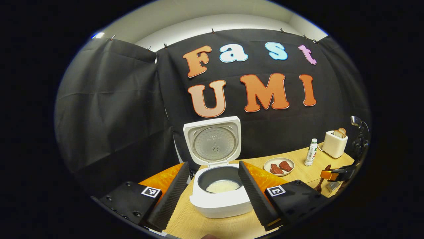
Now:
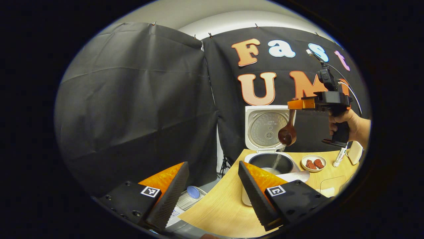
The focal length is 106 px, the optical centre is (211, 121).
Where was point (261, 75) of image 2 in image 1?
[211, 84]
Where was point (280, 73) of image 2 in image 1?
[230, 80]
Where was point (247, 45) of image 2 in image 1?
[198, 54]
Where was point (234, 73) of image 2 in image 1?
[184, 85]
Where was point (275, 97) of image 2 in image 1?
[226, 106]
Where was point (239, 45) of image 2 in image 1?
[190, 55]
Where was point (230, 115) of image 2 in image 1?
hidden
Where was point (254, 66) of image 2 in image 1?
[204, 76]
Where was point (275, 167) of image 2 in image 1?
[234, 179]
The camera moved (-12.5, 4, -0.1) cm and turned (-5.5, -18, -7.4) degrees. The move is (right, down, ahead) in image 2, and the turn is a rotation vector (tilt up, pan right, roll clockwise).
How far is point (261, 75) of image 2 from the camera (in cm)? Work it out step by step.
Same point in image 1: (211, 84)
Lens distortion: too large to triangulate
Depth by eye: about 70.6 cm
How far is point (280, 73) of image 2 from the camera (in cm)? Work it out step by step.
Same point in image 1: (230, 80)
Lens distortion: too large to triangulate
Depth by eye: about 60.5 cm
